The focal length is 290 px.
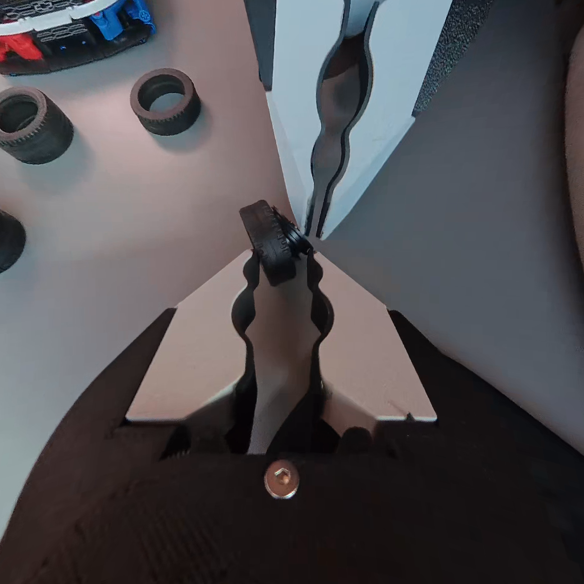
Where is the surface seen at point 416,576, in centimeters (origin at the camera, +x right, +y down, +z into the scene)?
(1.7, 3.9, 4.2)

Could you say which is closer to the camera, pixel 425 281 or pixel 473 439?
pixel 473 439

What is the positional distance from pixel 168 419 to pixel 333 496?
0.037 metres

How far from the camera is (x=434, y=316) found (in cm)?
16.1

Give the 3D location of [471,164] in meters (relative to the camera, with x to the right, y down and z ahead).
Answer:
(0.111, -0.080, 0.180)

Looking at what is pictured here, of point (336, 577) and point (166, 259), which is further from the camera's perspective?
point (166, 259)

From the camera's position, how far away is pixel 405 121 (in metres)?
0.116

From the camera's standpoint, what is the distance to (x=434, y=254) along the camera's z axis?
168 millimetres

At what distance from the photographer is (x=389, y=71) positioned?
0.357ft

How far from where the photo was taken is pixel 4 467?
0.485ft

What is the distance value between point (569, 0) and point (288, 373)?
32.5cm

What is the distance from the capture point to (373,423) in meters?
0.065

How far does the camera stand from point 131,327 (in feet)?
0.534

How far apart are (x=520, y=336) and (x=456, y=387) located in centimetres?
11.7

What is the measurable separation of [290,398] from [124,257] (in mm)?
128

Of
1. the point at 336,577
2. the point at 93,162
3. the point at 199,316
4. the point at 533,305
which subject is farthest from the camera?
the point at 93,162

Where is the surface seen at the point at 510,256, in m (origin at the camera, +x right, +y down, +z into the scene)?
(0.123, -0.021, 0.167)

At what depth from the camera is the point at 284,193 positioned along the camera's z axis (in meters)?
0.178

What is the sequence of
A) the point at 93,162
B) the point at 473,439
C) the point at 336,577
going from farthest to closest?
the point at 93,162
the point at 473,439
the point at 336,577

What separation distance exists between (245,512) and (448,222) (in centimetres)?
17.7

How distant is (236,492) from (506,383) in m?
0.158

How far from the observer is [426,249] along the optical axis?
169mm
